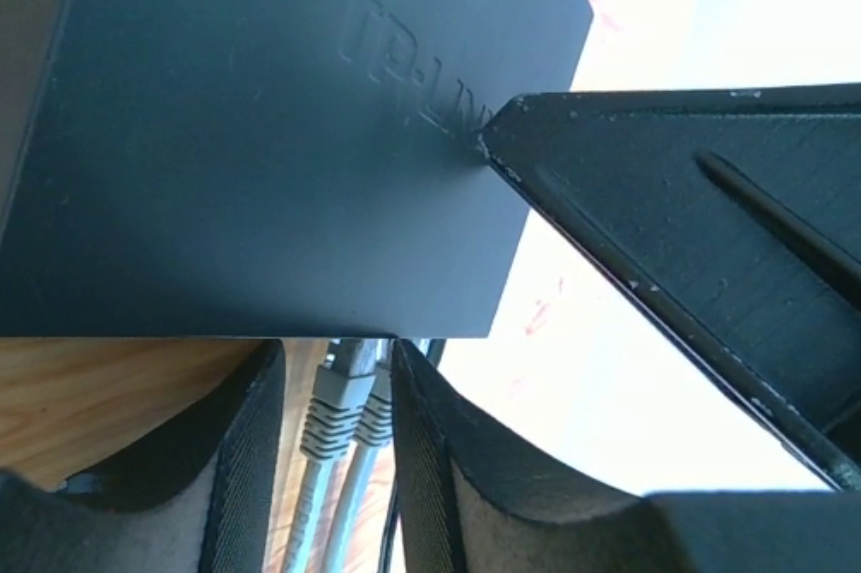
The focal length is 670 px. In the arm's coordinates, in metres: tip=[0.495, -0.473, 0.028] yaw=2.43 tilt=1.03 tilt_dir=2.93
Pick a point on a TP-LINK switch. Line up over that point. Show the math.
TP-LINK switch: pixel (225, 103)
Going straight down, the gripper lands at: (333, 353)
Error right in the image ~ -0.044 m
Error up in the image ~ 0.065 m
Image right, in the arm's axes = (cos(yaw), sin(yaw)) = (cos(2.43), sin(2.43)) = (-0.757, 0.653)
Image up, in the arm's axes = (-sin(yaw), cos(yaw)) = (-0.653, -0.757)
Move = error right * image right + error up * image up = -0.044 * (-0.757, 0.653) + 0.065 * (-0.653, -0.757) = (-0.009, -0.078) m
Goal = tip + move = (0.495, -0.473) + (-0.009, -0.078) = (0.486, -0.551) m
Distance to move = sqrt((-0.009)**2 + (-0.078)**2) = 0.079 m
Lined up before moving (within 0.02 m)? 0.079 >= 0.02, so no
